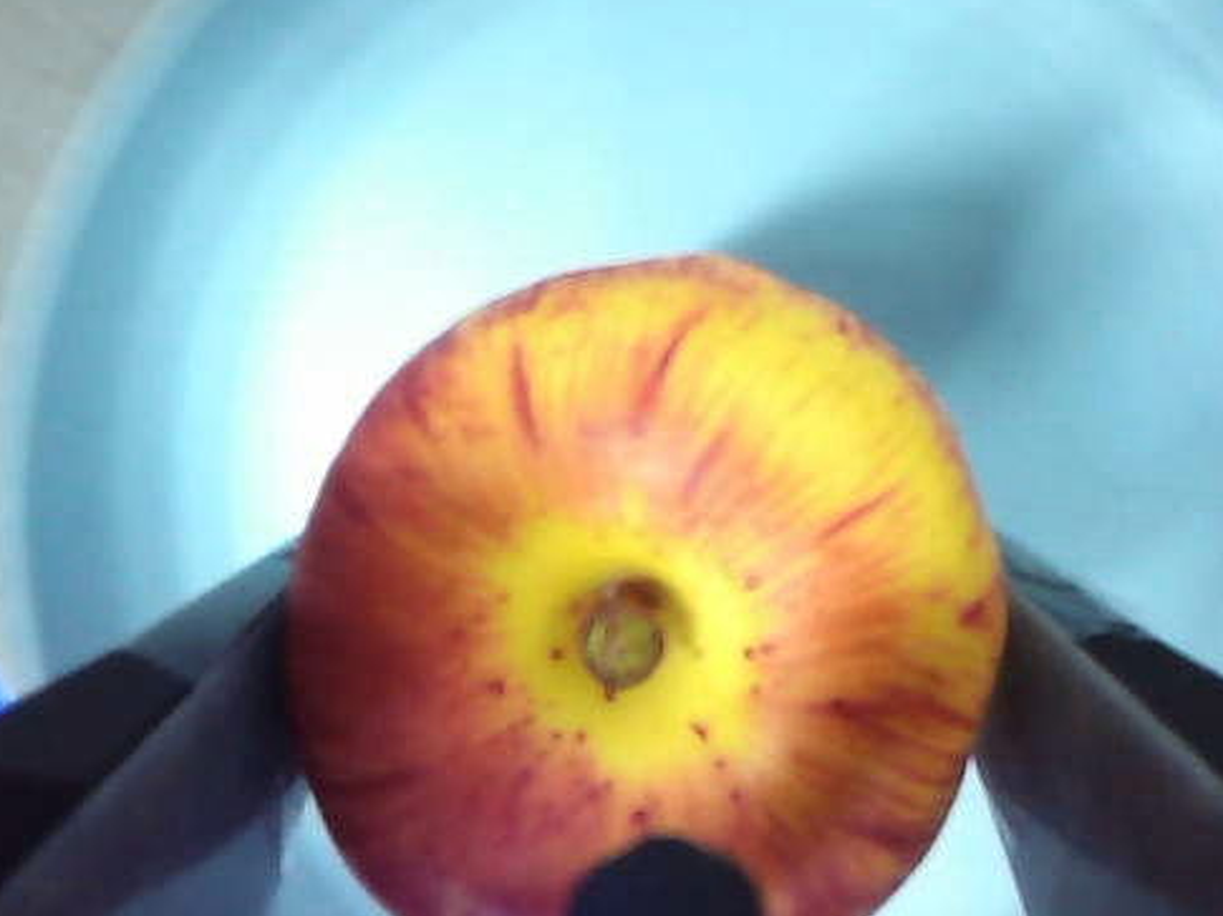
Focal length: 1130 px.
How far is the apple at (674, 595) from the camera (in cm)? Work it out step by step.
Real span ~ 6.5 cm
Endpoints: (288, 595), (1004, 595)
Span in pixels = 1004 - 288 = 716 px
Distance = focal length * real span / span in pixels = 1130 * 6.5 / 716 = 10.3 cm
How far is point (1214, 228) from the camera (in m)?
0.157
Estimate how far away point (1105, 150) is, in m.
0.161
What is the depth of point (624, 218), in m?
0.173
